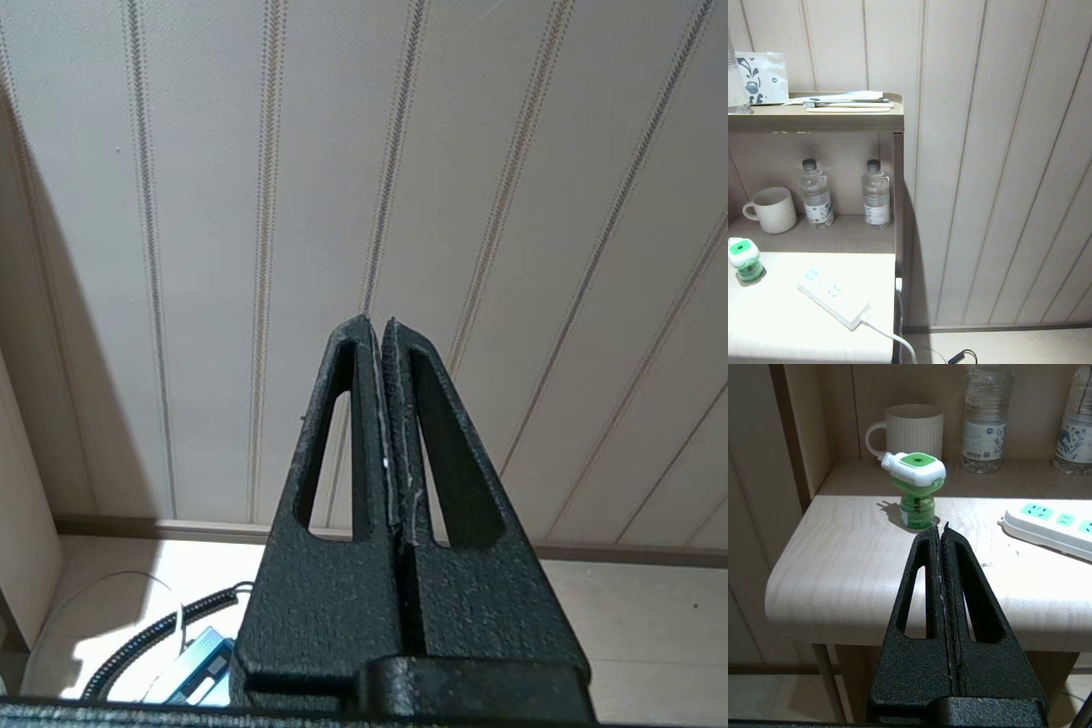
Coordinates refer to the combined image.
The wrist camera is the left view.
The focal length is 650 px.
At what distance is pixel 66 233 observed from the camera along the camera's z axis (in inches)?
26.88

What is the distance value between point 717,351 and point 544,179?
1.065 ft

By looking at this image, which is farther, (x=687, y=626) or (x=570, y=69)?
(x=687, y=626)

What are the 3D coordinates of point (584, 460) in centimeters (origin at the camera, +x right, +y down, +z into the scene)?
(30.9, 13.6, 93.6)

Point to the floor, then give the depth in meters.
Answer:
(122, 603), 0.960 meters

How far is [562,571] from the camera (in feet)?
3.575

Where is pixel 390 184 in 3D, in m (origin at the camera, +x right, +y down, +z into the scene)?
(0.026, -0.180, 0.658)

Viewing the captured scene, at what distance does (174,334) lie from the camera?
0.778 metres

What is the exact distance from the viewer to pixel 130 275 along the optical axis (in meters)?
0.721

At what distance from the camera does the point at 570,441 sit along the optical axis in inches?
35.70

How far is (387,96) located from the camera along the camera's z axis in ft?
1.969

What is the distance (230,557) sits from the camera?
101.5cm

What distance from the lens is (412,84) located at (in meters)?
0.594

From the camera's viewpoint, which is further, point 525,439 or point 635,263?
point 525,439

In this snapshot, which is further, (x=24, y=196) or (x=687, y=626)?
(x=687, y=626)

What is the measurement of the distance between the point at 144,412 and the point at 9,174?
348 mm

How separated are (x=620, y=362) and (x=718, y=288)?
135 mm

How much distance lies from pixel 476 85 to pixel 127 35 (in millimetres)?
314
